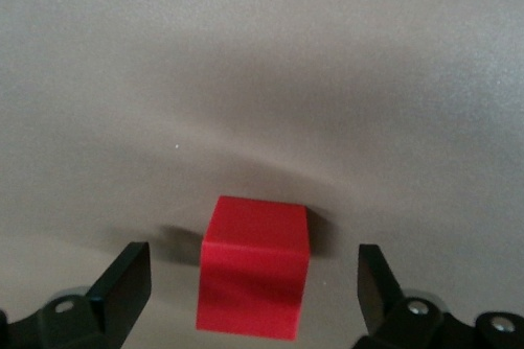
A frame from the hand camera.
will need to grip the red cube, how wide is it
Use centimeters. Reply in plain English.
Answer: In reality, the red cube is 3.3 centimeters wide.
